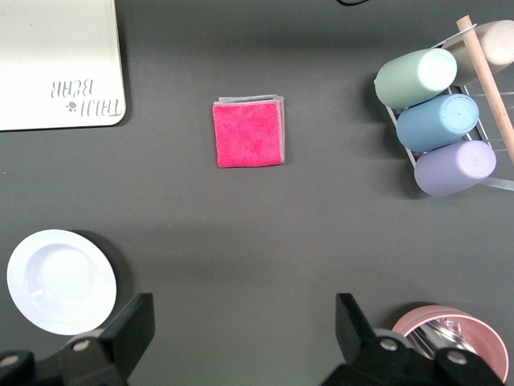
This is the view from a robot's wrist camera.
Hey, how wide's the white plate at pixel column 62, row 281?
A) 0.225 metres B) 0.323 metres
A
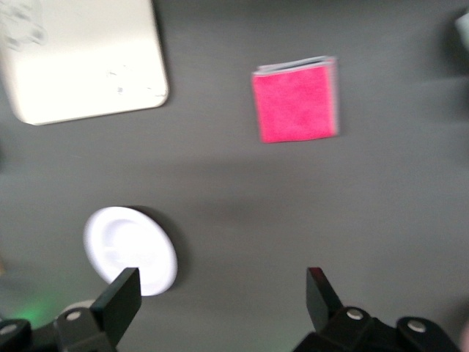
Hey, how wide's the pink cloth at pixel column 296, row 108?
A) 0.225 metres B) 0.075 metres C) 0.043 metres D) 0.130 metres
D
